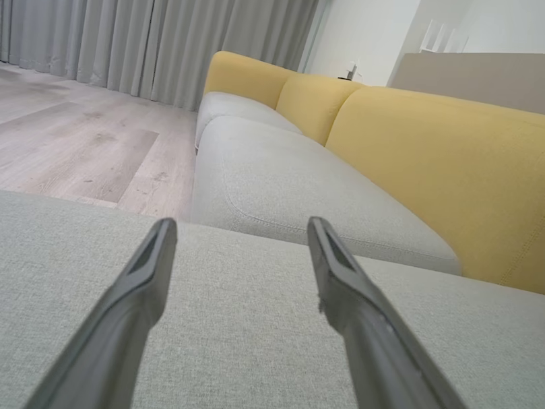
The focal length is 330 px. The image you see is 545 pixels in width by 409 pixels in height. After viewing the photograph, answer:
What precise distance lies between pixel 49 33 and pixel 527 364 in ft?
12.764

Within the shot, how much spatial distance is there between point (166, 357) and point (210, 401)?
0.041 metres

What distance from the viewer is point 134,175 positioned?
141.7cm

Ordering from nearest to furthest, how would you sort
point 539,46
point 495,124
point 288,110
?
point 495,124 < point 539,46 < point 288,110

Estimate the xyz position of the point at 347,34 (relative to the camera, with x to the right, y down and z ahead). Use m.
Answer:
(0.554, -1.274, 2.497)

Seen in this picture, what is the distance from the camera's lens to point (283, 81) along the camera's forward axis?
2.669 meters

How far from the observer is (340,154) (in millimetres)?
1512

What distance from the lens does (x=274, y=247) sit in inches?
16.84

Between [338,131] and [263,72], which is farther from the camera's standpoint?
[263,72]

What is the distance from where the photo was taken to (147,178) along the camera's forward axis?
143.3 cm

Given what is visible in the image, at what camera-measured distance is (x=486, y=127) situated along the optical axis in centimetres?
85.6

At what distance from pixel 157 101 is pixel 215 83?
39.08 inches

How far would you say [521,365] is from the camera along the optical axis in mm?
333

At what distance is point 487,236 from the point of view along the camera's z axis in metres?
0.758

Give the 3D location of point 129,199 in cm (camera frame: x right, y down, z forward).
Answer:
(-53.5, -1.8, 118.7)

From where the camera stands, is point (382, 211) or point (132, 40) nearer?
point (382, 211)

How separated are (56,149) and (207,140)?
757mm

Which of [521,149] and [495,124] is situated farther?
[495,124]

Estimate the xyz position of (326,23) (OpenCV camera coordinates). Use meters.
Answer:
(0.481, -1.633, 2.992)

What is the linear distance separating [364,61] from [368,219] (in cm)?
176.2

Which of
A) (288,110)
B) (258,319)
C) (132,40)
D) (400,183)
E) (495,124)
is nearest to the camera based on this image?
(258,319)

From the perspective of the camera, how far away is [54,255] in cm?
27.1

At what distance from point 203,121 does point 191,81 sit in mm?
1801
